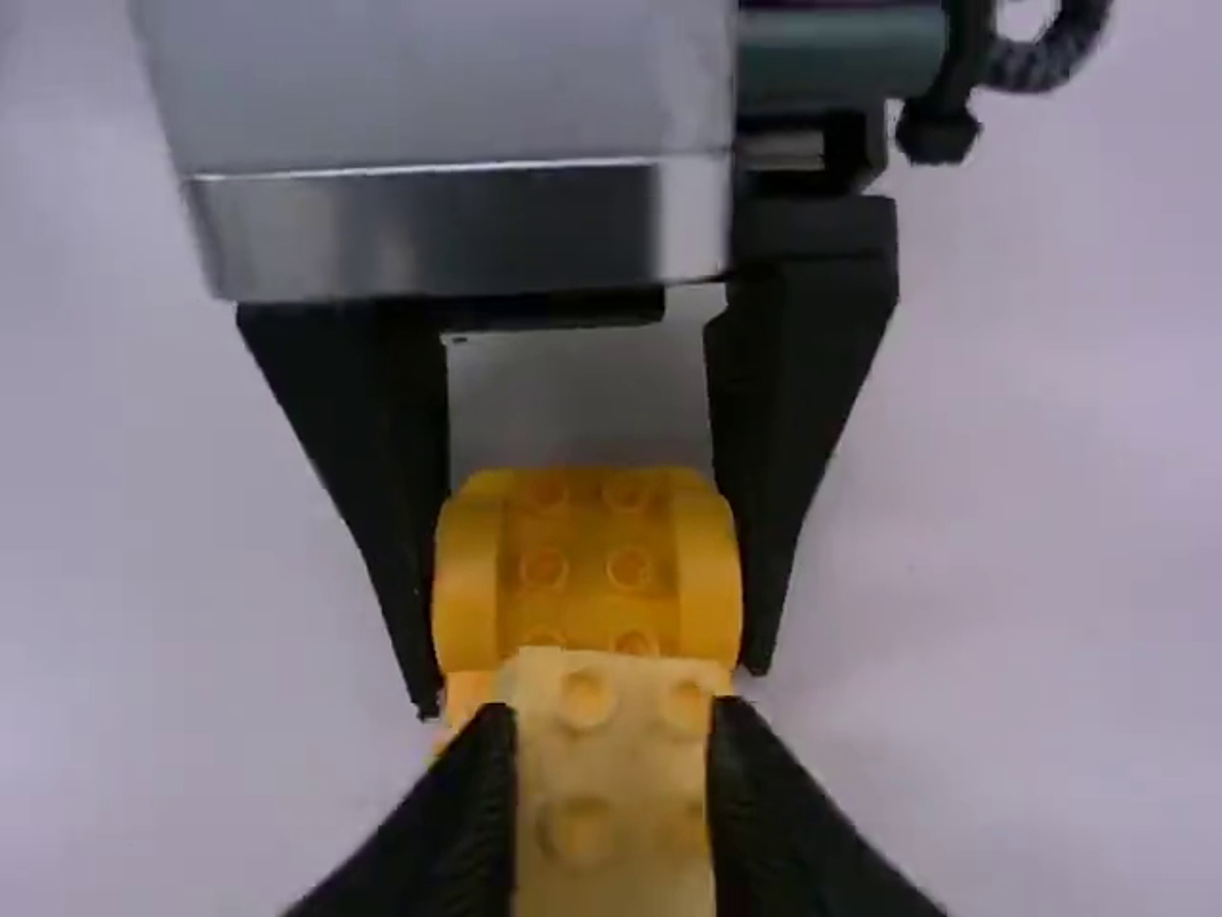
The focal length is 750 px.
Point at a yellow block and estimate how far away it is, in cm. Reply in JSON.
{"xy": [575, 558], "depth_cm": 14.2}
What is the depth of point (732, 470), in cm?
14.4
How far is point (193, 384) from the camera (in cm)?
19.1
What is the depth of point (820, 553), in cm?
17.1
